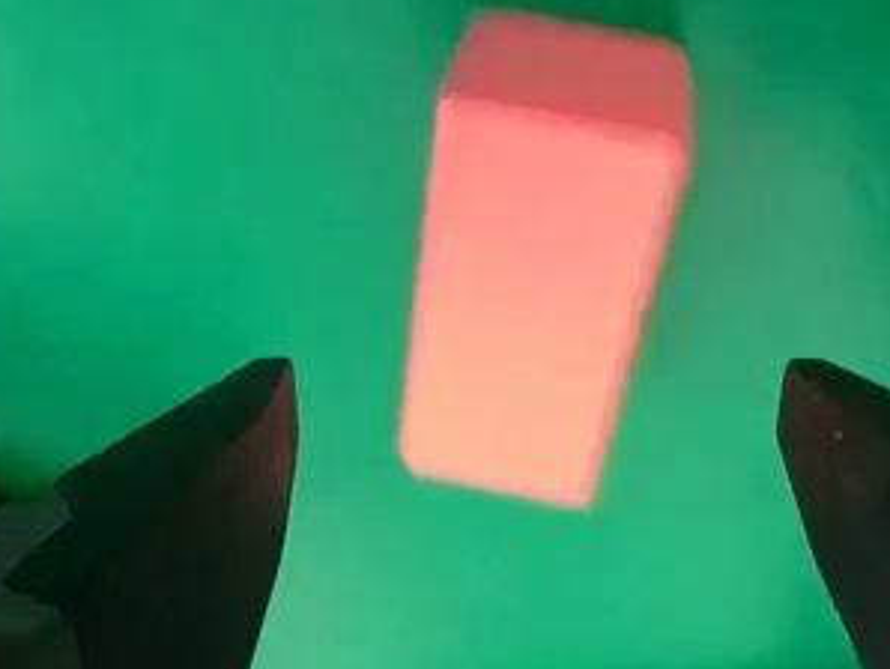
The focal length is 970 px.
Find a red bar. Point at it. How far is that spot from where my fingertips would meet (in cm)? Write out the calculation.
Where the fingertips would meet: pixel (557, 406), depth: about 11.0 cm
Red bar: pixel (545, 258), depth: about 12.5 cm
Ahead = object depth - fingertip depth = 12.5 - 11.0 = 1.5 cm
Right of the fingertips: about 0.0 cm
Down from the fingertips: about -1.6 cm
Distance = sqrt(ahead^2 + right^2 + down^2) = sqrt(1.5^2 + 0.0^2 + (-1.6)^2) = 2.2 cm
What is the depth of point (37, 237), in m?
0.18
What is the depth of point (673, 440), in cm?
17.4
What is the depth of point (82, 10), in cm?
15.2
